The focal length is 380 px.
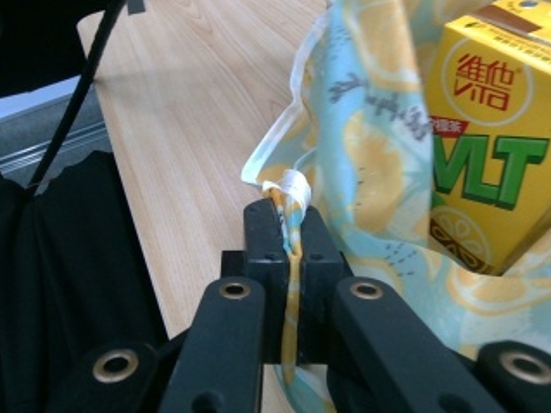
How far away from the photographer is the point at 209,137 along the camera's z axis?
279 mm

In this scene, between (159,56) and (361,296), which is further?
(159,56)

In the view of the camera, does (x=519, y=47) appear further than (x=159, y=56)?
No

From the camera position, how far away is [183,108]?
11.99 inches

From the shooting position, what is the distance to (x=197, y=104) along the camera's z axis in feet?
1.006

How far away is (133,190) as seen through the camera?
0.250 meters

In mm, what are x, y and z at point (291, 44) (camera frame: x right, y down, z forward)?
(14, -154, 357)

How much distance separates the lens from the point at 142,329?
250mm

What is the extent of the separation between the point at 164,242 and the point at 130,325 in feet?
0.248

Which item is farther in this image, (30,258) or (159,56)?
(159,56)

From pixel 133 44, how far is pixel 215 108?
158 millimetres

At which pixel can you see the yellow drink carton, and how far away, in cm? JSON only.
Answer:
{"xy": [505, 135], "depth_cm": 14.6}

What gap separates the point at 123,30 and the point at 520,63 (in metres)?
0.402

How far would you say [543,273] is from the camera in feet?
0.557

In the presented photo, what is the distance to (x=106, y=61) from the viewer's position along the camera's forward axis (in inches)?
14.30

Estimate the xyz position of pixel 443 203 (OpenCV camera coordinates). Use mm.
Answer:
(80, -2, 188)

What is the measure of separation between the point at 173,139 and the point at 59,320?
15.3 cm

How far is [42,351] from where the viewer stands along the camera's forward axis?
0.746 feet
